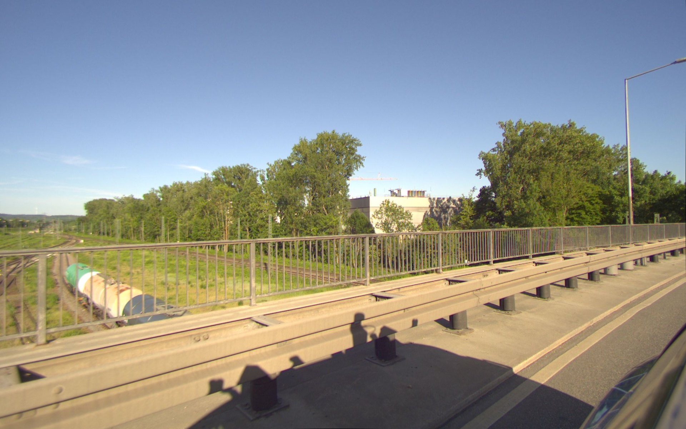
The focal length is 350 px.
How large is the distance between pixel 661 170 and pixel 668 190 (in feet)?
44.9

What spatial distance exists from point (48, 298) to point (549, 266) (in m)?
60.6

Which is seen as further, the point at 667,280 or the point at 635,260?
the point at 635,260

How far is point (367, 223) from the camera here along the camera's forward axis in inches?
3132

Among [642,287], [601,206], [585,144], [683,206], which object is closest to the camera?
[642,287]

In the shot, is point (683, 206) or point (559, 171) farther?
point (559, 171)

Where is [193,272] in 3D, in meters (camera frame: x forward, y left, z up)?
(66.75, 27.32, -11.17)

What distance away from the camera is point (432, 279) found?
5784 centimetres

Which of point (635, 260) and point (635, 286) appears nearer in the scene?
point (635, 286)

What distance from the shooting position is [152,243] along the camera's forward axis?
452 centimetres

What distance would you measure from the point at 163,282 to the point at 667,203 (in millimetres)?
81973

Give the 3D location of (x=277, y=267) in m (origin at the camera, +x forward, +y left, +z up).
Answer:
(79.01, 13.59, -12.19)

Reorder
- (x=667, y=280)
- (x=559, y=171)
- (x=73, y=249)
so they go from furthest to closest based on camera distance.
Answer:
(x=559, y=171) > (x=667, y=280) > (x=73, y=249)

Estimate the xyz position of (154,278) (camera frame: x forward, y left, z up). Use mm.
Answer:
(62177, 32301, -11437)

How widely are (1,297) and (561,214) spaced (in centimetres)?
8725

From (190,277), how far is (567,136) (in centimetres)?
8363

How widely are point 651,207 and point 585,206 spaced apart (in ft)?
29.6

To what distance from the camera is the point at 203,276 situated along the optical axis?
206 feet

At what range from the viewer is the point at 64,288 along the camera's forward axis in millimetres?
56180

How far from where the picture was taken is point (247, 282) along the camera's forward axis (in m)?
56.3

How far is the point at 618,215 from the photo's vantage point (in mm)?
59437

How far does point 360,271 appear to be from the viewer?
68.7 meters

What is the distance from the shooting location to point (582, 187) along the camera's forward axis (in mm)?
60554
